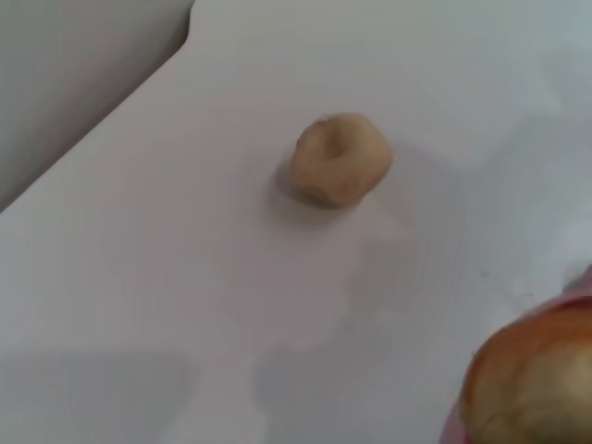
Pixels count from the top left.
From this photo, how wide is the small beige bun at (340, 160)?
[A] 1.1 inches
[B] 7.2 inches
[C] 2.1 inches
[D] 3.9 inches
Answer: [C] 2.1 inches
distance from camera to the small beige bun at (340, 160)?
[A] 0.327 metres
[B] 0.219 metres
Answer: [A] 0.327 metres
